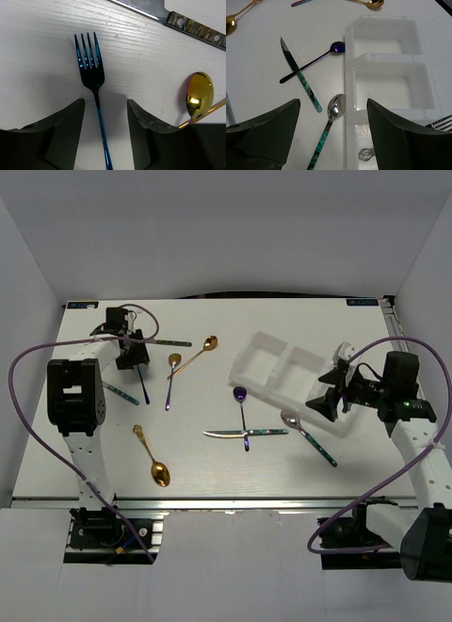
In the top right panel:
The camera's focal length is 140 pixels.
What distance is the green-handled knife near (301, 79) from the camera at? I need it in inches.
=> 13.7 inches
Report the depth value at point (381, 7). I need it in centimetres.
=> 45.1 centimetres
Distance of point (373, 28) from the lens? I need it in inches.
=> 14.3 inches
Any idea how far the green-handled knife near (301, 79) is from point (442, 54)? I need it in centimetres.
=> 40.9 centimetres
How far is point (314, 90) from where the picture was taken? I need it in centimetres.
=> 34.9 centimetres
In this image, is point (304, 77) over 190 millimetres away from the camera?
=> yes
